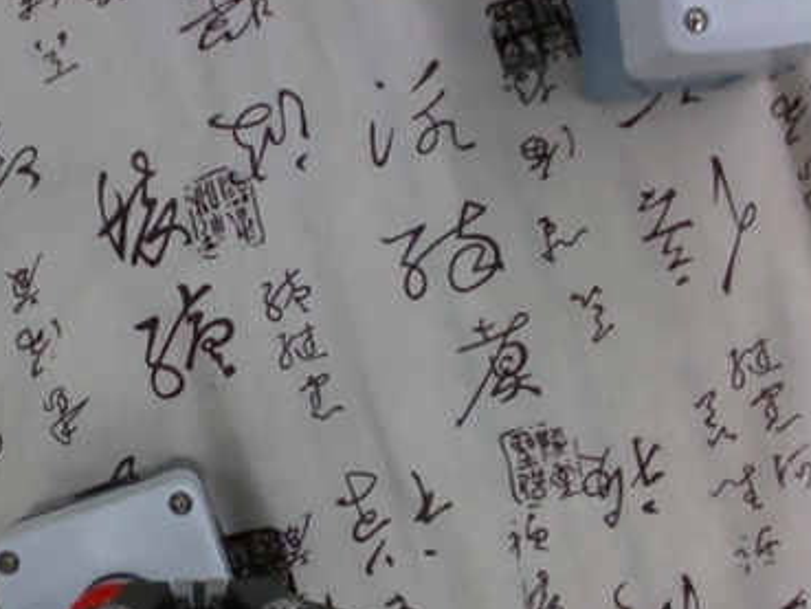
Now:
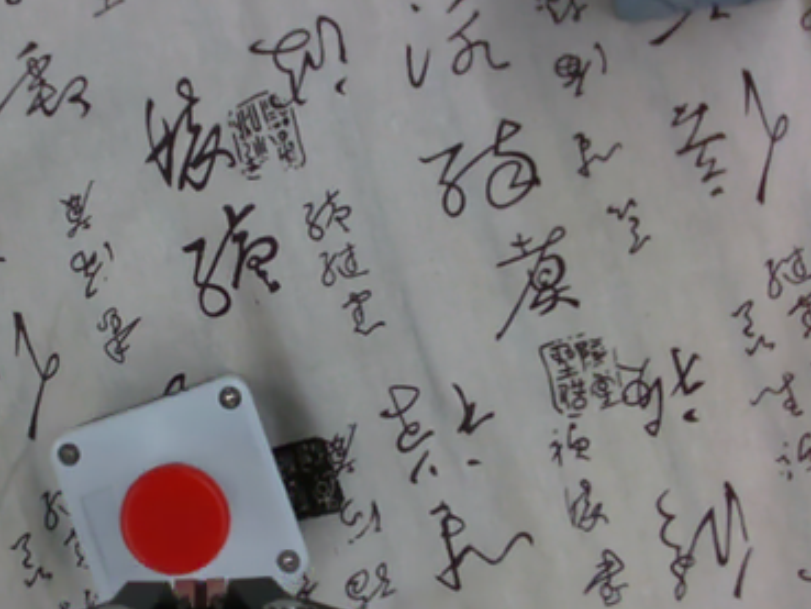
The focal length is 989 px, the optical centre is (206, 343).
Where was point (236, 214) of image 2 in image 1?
[191, 294]
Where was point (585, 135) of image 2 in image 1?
[551, 219]
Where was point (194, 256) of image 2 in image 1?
[147, 334]
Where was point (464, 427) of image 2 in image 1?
[422, 516]
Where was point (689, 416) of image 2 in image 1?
[648, 507]
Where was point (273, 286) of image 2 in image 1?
[228, 370]
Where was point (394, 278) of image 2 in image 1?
[353, 361]
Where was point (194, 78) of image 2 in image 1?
[150, 150]
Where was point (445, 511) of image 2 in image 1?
[400, 603]
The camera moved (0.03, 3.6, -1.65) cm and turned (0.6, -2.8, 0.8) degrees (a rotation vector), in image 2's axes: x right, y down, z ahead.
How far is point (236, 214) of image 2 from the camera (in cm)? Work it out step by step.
Same point in image 1: (191, 294)
Lens distortion: small
With the camera's turn undone = (191, 294) rotated by (-0.6, 2.8, -0.8) degrees = (239, 304)
Shift in y = 304 - 214 = 90 px
Pixels from centre = 304 - 343 = -39 px
Depth = (focal length × move down - pixels from centre × move ahead) / shift = (989 × 3.6 - (-39) × (-1.65)) / 90 = (3560.4 - 64.35) / 90 = 3496.05 / 90 = 38.8 cm
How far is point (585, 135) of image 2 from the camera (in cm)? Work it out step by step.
Same point in image 1: (551, 219)
Lens distortion: small
With the camera's turn undone = (551, 219) rotated by (-0.6, 2.8, -0.8) degrees = (604, 222)
Shift in y = 222 - 135 = 87 px
Pixels from centre = 222 - 343 = -121 px
Depth = (focal length × move down - pixels from centre × move ahead) / shift = (989 × 3.6 - (-121) × (-1.65)) / 87 = (3560.4 - 199.65) / 87 = 3360.75 / 87 = 38.6 cm
